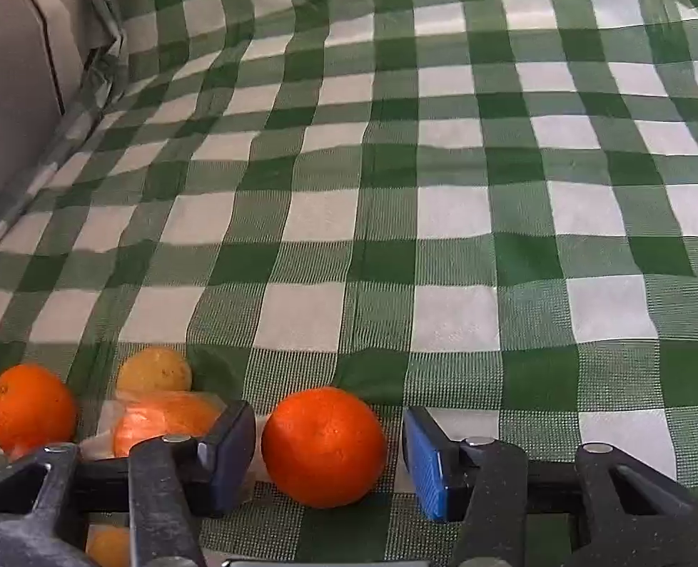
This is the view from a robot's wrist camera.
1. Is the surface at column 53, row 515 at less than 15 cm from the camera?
yep
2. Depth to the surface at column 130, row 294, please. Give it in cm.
22.9 cm
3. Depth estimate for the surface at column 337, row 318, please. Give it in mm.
206 mm
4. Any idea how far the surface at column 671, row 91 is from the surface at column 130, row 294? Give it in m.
0.325 m
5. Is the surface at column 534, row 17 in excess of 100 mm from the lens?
yep
